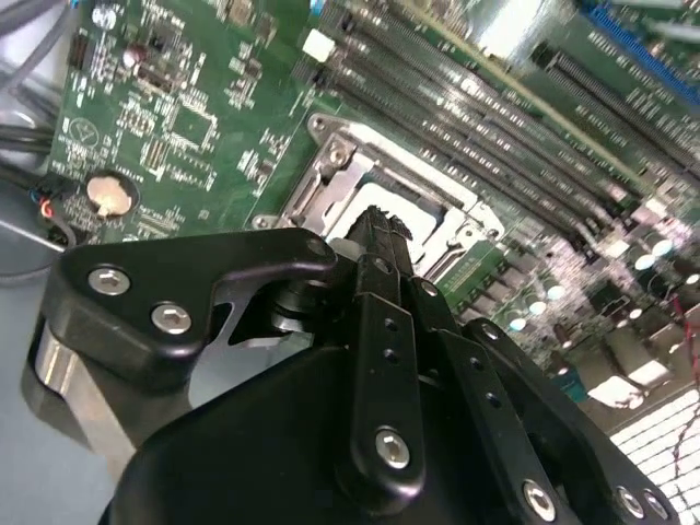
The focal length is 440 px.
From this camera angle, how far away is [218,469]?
0.056 m

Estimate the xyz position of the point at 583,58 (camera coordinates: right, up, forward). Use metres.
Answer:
(0.087, 0.075, 0.159)

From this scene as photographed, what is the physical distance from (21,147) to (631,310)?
30.3 cm

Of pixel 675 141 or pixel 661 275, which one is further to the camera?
pixel 661 275

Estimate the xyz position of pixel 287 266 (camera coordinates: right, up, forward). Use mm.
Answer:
(-14, -1, 98)

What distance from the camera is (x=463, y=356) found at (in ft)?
0.306

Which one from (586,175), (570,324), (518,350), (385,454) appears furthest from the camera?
(570,324)

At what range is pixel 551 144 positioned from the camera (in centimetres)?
17.6

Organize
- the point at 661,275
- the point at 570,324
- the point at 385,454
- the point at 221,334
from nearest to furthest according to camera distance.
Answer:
the point at 385,454
the point at 221,334
the point at 661,275
the point at 570,324

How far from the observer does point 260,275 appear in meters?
0.093

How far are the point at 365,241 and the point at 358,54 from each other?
0.236ft

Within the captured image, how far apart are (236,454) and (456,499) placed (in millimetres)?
35

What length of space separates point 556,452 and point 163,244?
0.300 ft

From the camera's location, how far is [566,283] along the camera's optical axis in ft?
0.717

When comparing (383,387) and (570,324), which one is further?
(570,324)

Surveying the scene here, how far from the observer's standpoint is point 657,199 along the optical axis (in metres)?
0.187

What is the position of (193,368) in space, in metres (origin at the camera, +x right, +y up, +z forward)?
(-0.025, -0.017, 0.070)

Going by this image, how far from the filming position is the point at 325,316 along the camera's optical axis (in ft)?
0.367

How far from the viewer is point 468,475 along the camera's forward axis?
0.072 meters

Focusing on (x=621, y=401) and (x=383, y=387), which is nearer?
(x=383, y=387)

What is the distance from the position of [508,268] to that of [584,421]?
0.123 metres

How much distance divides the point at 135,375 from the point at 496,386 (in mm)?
67

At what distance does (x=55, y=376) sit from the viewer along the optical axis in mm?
71
